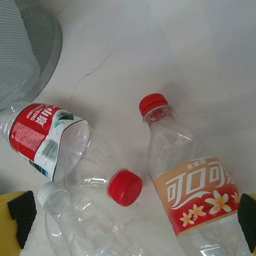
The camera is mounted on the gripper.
What lateral offset separates the red-labelled bottle at [39, 134] from the gripper's fingertips? Left by 12.1 cm
In order to align with the orange-labelled bottle at [193, 192], should the arm translate left or right? Right
How far is it, along the gripper's heading, from the fingertips to the orange-labelled bottle at [193, 192]? 4.4 cm
I need the approach-axis distance from the fingertips to the red-labelled bottle at [39, 134]. 15.9 cm
